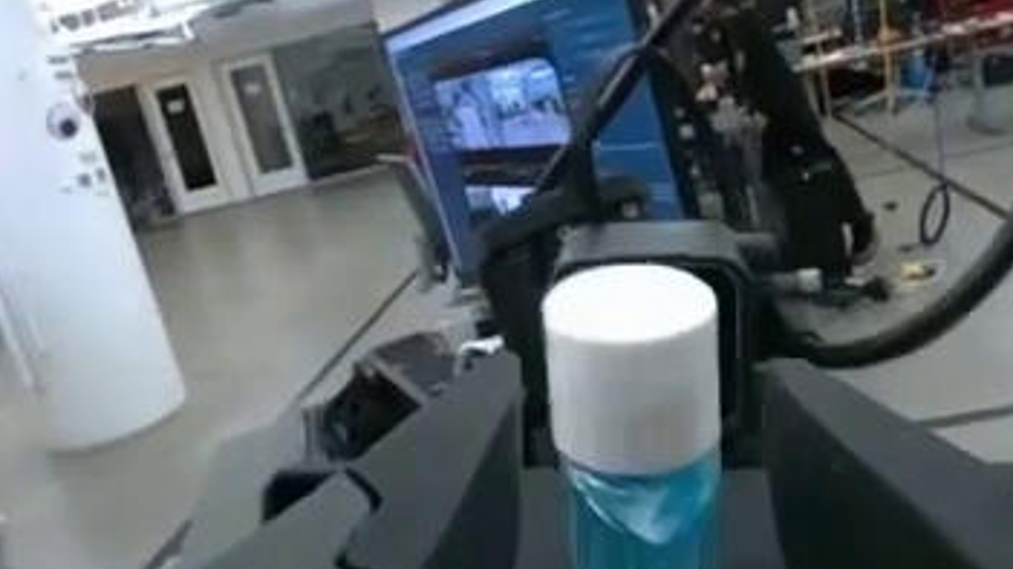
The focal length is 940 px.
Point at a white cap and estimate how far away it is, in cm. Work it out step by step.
Pixel: (627, 316)
Opposite edges: (629, 267), (635, 472)
Apparent size = √((635 − 629)² + (472 − 267)²) = 205 px
Real size ≈ 2.8 cm
Distance = focal length × real size ÷ apparent size = 940 × 2.8 ÷ 205 = 12.8 cm
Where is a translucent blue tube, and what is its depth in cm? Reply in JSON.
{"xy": [642, 515], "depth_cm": 12.9}
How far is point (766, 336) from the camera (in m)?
0.235
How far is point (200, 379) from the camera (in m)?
4.729
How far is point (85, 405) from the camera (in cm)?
417.7
